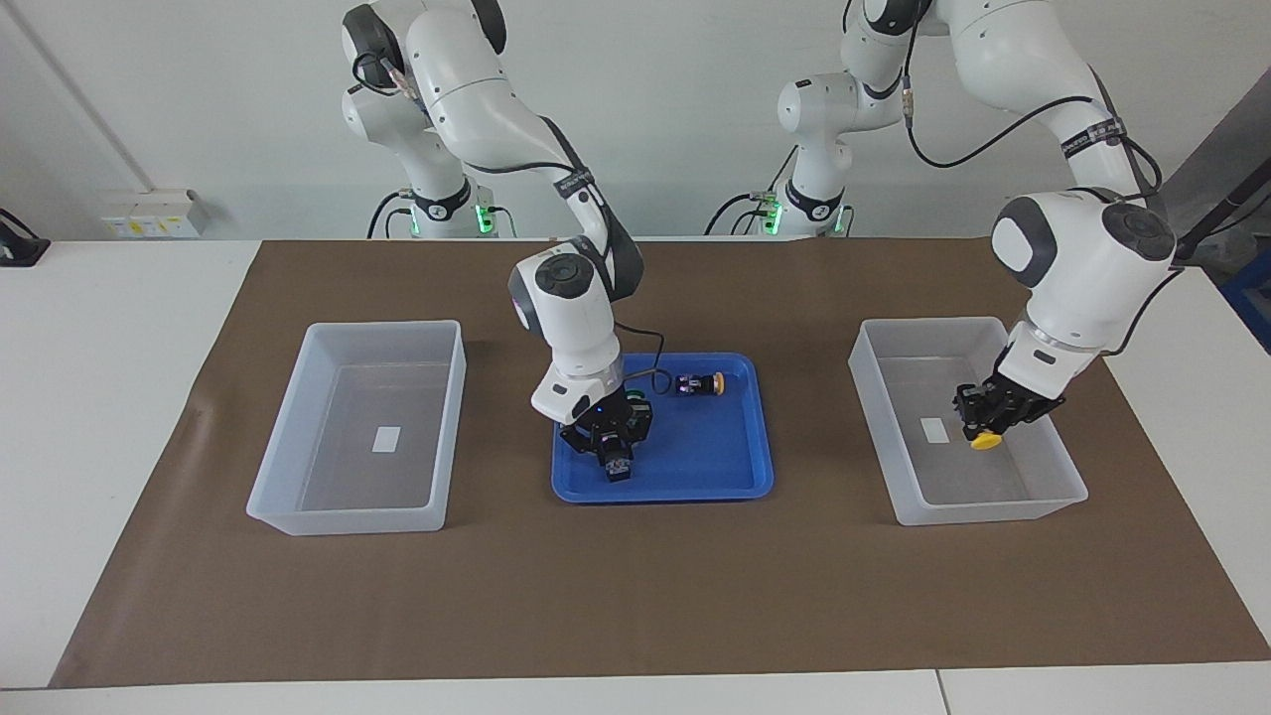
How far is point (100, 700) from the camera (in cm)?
75.4
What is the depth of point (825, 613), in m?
0.830
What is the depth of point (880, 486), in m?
0.938
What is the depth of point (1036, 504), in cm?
92.0
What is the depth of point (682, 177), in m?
1.910
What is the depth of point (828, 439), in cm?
98.7
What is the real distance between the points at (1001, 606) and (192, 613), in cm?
109.6
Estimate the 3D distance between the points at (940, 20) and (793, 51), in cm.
86.6
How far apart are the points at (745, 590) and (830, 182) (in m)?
0.837
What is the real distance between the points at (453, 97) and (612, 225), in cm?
23.8
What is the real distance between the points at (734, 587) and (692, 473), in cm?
17.8
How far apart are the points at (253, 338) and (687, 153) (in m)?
1.265
